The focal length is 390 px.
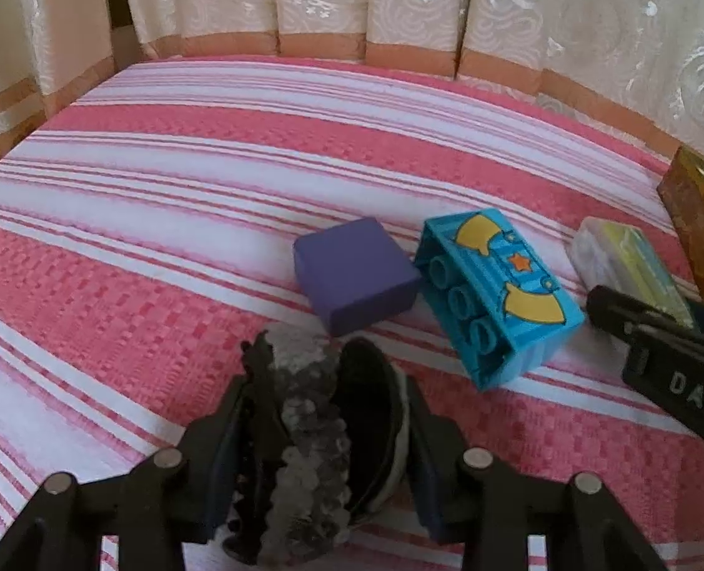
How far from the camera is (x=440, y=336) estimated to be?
0.486 feet

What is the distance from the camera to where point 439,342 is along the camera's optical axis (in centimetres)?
14.6

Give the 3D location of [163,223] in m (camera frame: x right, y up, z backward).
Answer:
(-0.096, 0.032, -0.177)

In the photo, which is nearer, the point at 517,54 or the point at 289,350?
the point at 289,350

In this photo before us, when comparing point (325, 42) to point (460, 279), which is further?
point (325, 42)

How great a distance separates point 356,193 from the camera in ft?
0.667

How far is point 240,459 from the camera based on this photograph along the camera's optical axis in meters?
0.085

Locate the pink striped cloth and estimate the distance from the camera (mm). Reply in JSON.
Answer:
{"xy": [84, 251], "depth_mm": 161}

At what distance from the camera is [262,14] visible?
32.5 centimetres

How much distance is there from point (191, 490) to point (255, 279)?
0.105m

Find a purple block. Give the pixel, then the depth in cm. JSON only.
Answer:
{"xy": [356, 283], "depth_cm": 13.8}

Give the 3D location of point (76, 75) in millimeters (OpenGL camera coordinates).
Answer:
(-296, 235, -291)

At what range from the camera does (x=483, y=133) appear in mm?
273

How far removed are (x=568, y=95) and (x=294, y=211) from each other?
35.6cm

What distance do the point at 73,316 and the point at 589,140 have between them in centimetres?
43.2

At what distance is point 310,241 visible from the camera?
0.149 metres

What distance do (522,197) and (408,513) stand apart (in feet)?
0.631

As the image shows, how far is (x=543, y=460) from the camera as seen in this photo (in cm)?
11.6

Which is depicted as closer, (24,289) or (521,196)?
(24,289)
